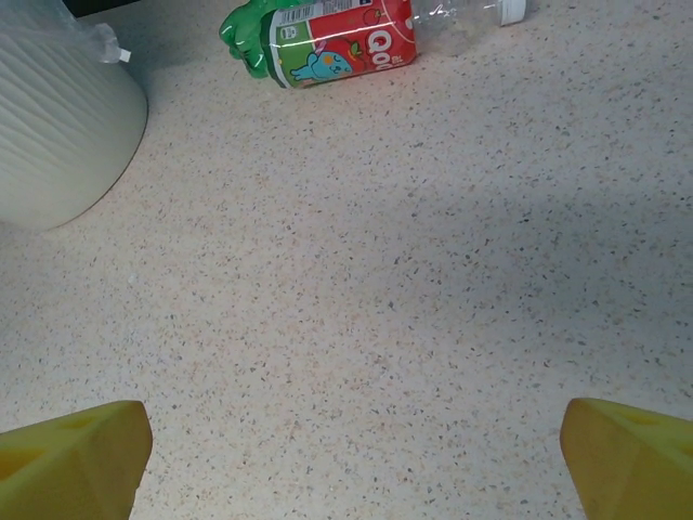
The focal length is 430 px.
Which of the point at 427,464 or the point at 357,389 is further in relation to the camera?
the point at 357,389

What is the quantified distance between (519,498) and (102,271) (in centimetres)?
39.7

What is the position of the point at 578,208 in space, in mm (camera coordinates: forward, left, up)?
(260, -143, 35)

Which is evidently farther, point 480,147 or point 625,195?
point 480,147

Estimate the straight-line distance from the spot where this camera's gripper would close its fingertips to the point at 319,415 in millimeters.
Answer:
190

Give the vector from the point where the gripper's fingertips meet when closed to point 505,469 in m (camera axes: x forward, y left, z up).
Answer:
(0.129, -0.081, -0.074)

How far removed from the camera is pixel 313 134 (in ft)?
1.222

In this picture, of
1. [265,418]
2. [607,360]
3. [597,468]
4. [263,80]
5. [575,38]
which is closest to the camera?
[597,468]

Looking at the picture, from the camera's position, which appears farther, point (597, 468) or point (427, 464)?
point (427, 464)

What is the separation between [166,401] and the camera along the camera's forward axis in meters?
0.321

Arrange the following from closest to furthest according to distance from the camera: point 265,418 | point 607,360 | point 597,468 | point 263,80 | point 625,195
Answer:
point 597,468, point 607,360, point 625,195, point 265,418, point 263,80

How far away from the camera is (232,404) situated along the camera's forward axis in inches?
11.75

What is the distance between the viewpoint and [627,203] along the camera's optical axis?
251mm

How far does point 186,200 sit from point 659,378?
38.3cm

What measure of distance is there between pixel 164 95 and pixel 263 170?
211 millimetres

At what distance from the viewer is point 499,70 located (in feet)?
1.063

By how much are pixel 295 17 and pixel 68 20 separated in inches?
8.75

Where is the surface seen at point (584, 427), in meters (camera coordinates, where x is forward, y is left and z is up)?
(0.086, -0.048, -0.033)

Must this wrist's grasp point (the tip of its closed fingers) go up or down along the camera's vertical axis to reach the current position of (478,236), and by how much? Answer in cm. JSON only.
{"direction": "up", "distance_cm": 5.3}

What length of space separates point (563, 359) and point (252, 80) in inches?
15.11

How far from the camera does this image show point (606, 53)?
295 mm

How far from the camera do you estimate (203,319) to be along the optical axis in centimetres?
33.9

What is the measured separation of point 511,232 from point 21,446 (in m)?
0.261

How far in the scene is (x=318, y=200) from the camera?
1.119 ft

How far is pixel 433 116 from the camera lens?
33.1cm

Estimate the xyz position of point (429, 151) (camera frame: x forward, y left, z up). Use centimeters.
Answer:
(32.0, -6.1, 8.5)

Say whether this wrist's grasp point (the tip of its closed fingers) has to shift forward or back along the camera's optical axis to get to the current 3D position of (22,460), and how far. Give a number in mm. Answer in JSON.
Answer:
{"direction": "back", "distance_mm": 23}
